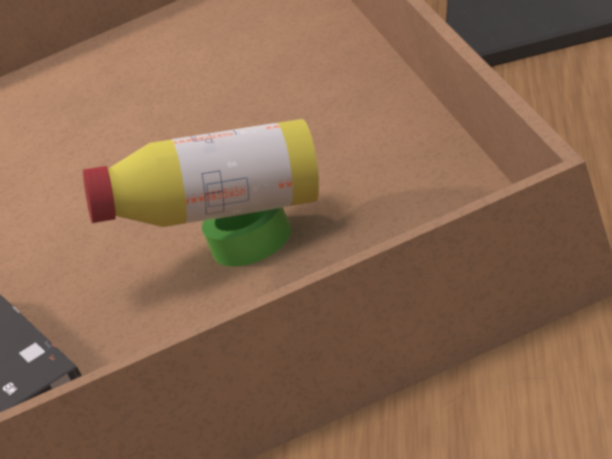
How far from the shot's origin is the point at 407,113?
1.00 metres

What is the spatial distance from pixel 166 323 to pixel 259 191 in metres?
0.09

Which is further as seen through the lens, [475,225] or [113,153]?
[113,153]

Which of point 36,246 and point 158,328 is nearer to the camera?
point 158,328

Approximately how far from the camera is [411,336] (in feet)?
2.51

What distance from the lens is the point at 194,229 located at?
971 mm

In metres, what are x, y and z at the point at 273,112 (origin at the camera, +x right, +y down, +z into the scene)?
(-0.022, -0.077, 1.066)

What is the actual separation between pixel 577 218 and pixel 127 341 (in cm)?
26.8

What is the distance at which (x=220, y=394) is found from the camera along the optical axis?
0.75m

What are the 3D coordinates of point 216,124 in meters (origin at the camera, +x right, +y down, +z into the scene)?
(-0.059, -0.069, 1.079)

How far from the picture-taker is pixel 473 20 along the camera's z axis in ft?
3.47

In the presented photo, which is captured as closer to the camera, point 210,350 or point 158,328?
point 210,350

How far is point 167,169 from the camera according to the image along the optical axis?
0.88m

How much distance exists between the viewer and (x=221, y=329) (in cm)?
73.8

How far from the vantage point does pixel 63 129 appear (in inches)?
45.52

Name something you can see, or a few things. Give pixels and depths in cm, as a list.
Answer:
- bottle (207, 176): 88.0 cm

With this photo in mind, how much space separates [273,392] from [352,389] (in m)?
0.04
